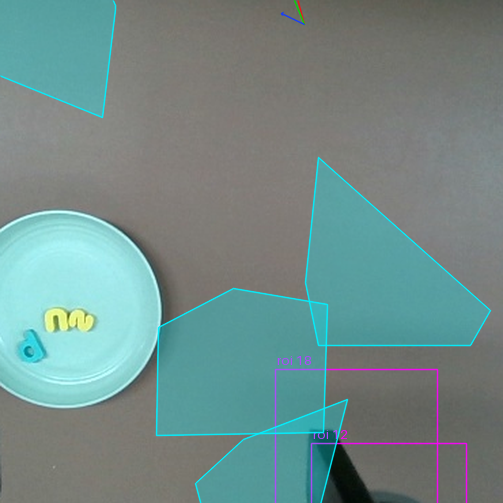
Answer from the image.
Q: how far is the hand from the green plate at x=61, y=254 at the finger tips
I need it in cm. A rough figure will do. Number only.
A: 39
